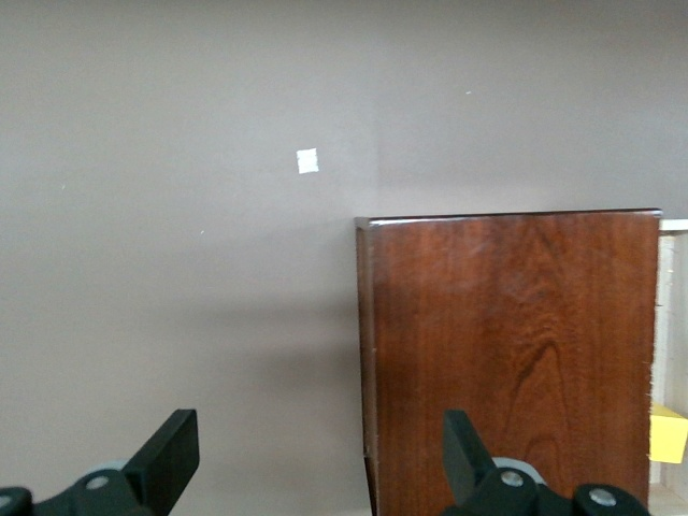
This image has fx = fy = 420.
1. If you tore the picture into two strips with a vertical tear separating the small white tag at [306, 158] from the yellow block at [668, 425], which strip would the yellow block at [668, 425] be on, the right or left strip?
Right
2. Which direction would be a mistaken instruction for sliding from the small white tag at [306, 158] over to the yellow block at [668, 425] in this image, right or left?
Left
